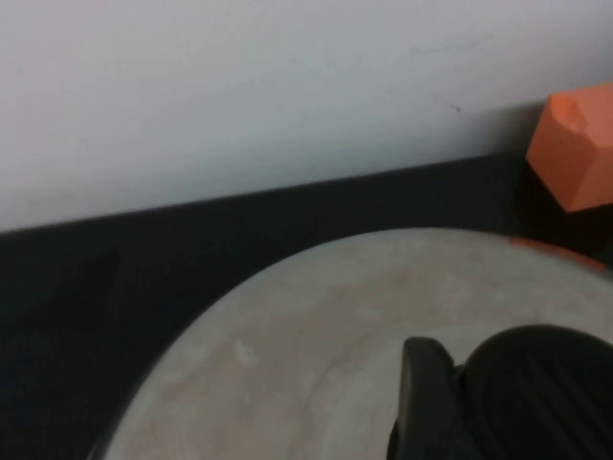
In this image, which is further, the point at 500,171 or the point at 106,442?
the point at 500,171

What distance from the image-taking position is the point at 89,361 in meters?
0.248

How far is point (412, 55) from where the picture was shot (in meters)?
0.276

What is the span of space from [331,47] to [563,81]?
132 mm

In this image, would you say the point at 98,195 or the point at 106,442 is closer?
the point at 106,442

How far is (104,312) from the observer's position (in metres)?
0.265

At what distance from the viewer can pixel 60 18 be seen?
0.761 ft

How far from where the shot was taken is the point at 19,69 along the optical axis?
0.244 m

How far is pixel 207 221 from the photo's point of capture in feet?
0.992

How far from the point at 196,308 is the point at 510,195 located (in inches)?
6.82

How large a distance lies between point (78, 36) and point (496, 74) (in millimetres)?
198

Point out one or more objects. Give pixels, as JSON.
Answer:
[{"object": "knob", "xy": [536, 393]}]

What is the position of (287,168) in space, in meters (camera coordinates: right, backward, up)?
(-0.008, -0.315, 0.038)

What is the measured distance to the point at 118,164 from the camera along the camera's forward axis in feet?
0.953

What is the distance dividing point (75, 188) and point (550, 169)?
245 mm

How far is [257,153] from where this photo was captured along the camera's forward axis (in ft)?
0.994

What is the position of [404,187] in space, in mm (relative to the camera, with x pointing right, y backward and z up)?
(55, -315, 27)
